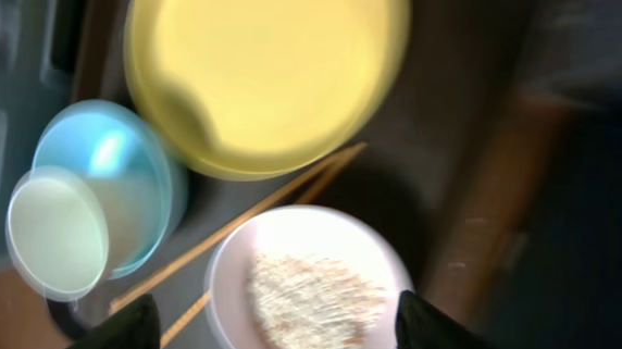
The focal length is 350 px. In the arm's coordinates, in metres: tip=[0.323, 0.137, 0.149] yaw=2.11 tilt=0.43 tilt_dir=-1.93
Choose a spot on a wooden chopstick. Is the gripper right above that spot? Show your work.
Wooden chopstick: pixel (347, 152)
Spot straight below the gripper: (332, 226)
Offset right in the picture: about 0.007 m
Offset up in the picture: about 0.048 m
Picture right, in the arm's axes = (cos(yaw), sin(yaw)) = (cos(2.11), sin(2.11)) = (-0.513, 0.858)
Picture up, in the arm's axes = (-sin(yaw), cos(yaw)) = (-0.858, -0.513)
Move = offset right * picture right + offset up * picture up = 0.007 * (-0.513, 0.858) + 0.048 * (-0.858, -0.513) = (-0.045, -0.019) m
New position = tip + move = (0.323, 0.137) + (-0.045, -0.019) = (0.278, 0.118) m
Distance to move = sqrt((-0.045)^2 + (-0.019)^2) = 0.049 m
Lined up (within 0.02 m)? 0.049 >= 0.02, so no
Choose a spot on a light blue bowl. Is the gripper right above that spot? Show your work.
Light blue bowl: pixel (98, 141)
Spot straight below the gripper: (332, 226)
Offset right in the picture: about -0.184 m
Offset up in the picture: about 0.058 m
Picture right, in the arm's axes = (cos(yaw), sin(yaw)) = (cos(2.11), sin(2.11)) = (-0.513, 0.858)
Picture up, in the arm's axes = (-sin(yaw), cos(yaw)) = (-0.858, -0.513)
Move = offset right * picture right + offset up * picture up = -0.184 * (-0.513, 0.858) + 0.058 * (-0.858, -0.513) = (0.045, -0.188) m
New position = tip + move = (0.323, 0.137) + (0.045, -0.188) = (0.368, -0.051) m
Distance to move = sqrt(0.045^2 + (-0.188)^2) = 0.193 m
Lined up (within 0.02 m)? 0.193 >= 0.02, so no
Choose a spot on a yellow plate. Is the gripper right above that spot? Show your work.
Yellow plate: pixel (260, 75)
Spot straight below the gripper: (332, 226)
Offset right in the picture: about -0.053 m
Offset up in the picture: about 0.103 m
Picture right, in the arm's axes = (cos(yaw), sin(yaw)) = (cos(2.11), sin(2.11)) = (-0.513, 0.858)
Picture up, in the arm's axes = (-sin(yaw), cos(yaw)) = (-0.858, -0.513)
Move = offset right * picture right + offset up * picture up = -0.053 * (-0.513, 0.858) + 0.103 * (-0.858, -0.513) = (-0.061, -0.098) m
New position = tip + move = (0.323, 0.137) + (-0.061, -0.098) = (0.262, 0.039) m
Distance to move = sqrt((-0.061)^2 + (-0.098)^2) = 0.115 m
Lined up (within 0.02 m)? 0.115 >= 0.02, so no
